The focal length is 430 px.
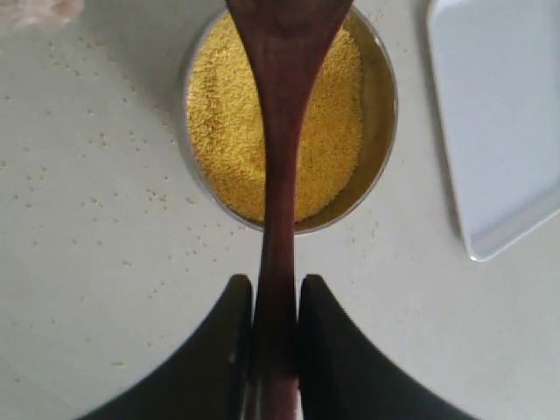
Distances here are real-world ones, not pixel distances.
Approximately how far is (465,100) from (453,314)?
0.210m

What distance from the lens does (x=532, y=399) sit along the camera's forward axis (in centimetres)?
53.5

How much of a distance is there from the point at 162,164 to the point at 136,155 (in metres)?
0.016

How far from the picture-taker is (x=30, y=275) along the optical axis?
24.7 cm

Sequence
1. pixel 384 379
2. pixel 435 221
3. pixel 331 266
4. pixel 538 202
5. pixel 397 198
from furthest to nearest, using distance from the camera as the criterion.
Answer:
pixel 538 202, pixel 435 221, pixel 397 198, pixel 331 266, pixel 384 379

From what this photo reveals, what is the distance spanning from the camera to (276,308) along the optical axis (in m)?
0.101

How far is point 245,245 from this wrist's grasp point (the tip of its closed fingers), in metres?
0.191

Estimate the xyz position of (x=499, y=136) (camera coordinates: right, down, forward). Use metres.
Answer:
(0.216, -0.054, 0.426)

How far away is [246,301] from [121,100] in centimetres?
19.5

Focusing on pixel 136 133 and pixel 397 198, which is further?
pixel 397 198

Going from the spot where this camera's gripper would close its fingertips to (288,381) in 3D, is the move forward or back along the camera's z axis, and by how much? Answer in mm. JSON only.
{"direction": "back", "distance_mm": 22}

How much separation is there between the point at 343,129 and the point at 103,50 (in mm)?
152

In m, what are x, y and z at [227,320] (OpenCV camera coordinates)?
(-0.010, 0.027, 0.090)

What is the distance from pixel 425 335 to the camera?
42.0 cm

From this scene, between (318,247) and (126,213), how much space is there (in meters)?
0.149

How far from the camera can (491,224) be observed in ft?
1.447

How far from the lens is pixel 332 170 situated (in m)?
0.279

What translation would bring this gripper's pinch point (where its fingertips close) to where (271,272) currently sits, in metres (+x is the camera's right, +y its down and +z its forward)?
(-0.001, -0.012, -0.016)

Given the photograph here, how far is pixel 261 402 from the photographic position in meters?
0.096

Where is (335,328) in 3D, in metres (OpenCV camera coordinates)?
(0.012, 0.028, 0.088)

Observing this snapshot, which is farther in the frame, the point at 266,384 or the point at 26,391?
the point at 26,391

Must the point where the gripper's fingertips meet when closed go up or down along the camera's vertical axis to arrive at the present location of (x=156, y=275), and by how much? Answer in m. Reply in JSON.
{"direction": "down", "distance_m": 0.022}

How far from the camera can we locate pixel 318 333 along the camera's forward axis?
0.087 meters

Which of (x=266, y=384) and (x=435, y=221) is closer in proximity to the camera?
(x=266, y=384)

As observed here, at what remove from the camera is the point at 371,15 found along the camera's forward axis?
33.3 cm

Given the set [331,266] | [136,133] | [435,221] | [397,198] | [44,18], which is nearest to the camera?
[44,18]

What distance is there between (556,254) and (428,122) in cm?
27.1
